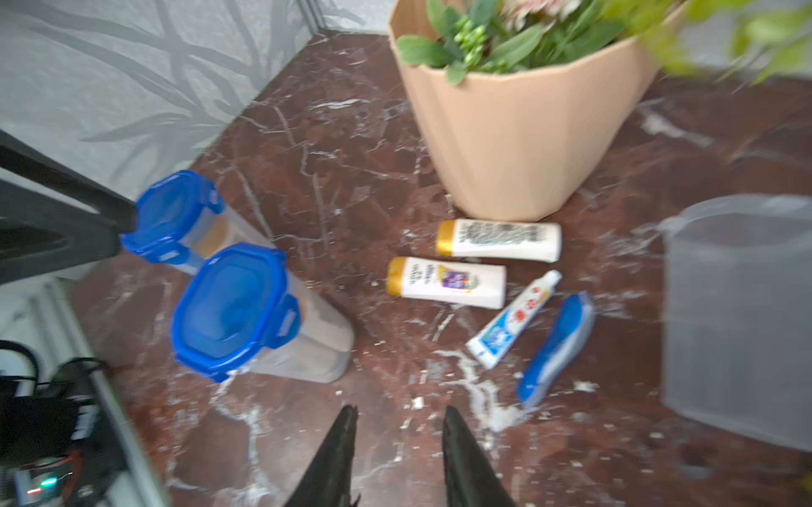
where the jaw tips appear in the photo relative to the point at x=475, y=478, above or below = Above.
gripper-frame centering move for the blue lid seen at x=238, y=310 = 10.6 centimetres left, 2.7 centimetres down.
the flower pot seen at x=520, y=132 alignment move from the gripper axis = 8.2 centimetres right, 7.1 centimetres up.
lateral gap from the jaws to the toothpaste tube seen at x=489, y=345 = 8.5 centimetres right.
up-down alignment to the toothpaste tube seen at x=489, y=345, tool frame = 10.4 centimetres down.
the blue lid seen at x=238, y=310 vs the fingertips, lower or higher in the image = Higher.
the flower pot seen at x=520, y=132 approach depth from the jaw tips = 14.4 centimetres.
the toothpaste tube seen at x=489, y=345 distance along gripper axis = 14.3 centimetres.
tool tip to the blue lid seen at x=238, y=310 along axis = 9.0 centimetres.
